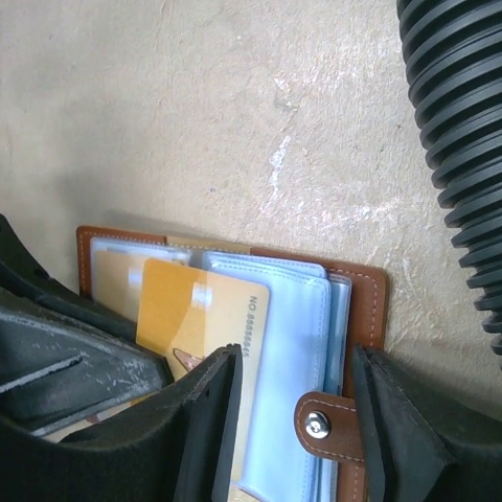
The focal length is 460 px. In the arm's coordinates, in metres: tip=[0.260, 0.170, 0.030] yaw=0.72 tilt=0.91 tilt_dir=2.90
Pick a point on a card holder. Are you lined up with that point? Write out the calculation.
Card holder: pixel (340, 450)
Going straight down, the gripper lands at: (315, 331)
Error right in the picture ~ 0.012 m
Error up in the picture ~ -0.037 m
Picture right, in the arm's axes = (cos(yaw), sin(yaw)) = (cos(0.72), sin(0.72)) = (0.752, 0.659)
Picture up, in the arm's axes = (-sin(yaw), cos(yaw)) = (-0.659, 0.752)
Move = error right * picture right + error up * picture up = 0.012 * (0.752, 0.659) + (-0.037) * (-0.659, 0.752) = (0.033, -0.020) m
Goal = tip + move = (0.260, 0.170) + (0.033, -0.020) = (0.293, 0.150) m
Distance to move = sqrt(0.033**2 + (-0.020)**2) = 0.039 m
Lined up (within 0.02 m)? 0.039 >= 0.02, so no
